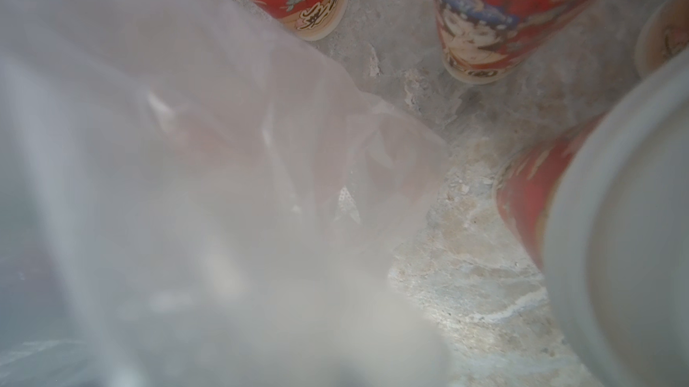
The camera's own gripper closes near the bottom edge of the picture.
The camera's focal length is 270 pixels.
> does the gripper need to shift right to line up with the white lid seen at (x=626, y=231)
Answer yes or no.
Yes
